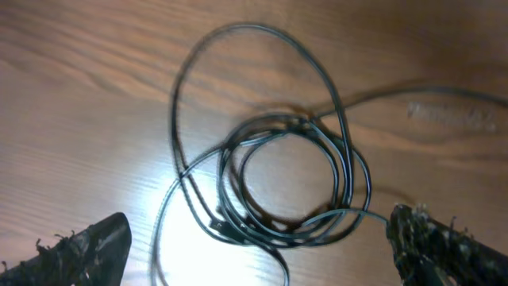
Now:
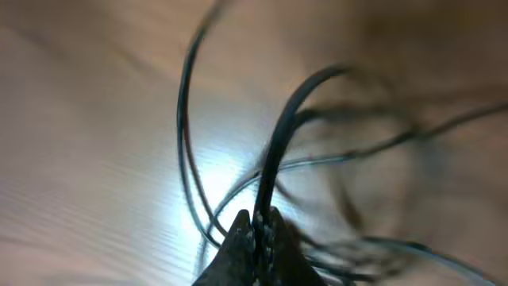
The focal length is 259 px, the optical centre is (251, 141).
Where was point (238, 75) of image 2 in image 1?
[167, 76]
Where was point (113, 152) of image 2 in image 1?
[59, 143]
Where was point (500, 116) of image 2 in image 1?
[354, 107]
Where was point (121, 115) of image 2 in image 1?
[65, 110]
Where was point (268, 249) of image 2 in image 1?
on the gripper
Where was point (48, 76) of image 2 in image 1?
out of view
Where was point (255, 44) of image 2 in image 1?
[179, 52]
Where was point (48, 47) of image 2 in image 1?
out of view
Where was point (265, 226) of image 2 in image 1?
on the gripper
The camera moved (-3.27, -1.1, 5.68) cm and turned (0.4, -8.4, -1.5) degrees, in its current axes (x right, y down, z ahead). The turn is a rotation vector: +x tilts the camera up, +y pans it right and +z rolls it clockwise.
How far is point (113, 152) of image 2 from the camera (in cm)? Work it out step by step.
In image 1: (59, 143)
Lens distortion: small
With the camera's turn undone = (59, 143) rotated by (-0.4, 8.4, 1.5) degrees = (112, 140)
Shift in y = 140 - 152 = -12 px
Pixels from centre = 140 - 141 = -1 px
Depth = (focal length * move down - pixels from centre * move ahead) / shift = (259 * (-1.1) - (-1) * 5.68) / (-12) = (-284.9 - (-5.68)) / (-12) = -279.22 / (-12) = 23.3 cm
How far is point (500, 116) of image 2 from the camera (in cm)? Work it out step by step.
In image 1: (354, 107)
Lens distortion: small
With the camera's turn undone = (354, 107) rotated by (-0.4, 8.4, 1.5) degrees = (402, 110)
Shift in x = 402 - 500 = -98 px
Pixels from centre = 402 - 251 = 151 px
Depth = (focal length * move right - pixels from centre * move ahead) / shift = (259 * (-3.27) - 151 * 5.68) / (-98) = (-846.93 - 857.68) / (-98) = -1704.61 / (-98) = 17.4 cm
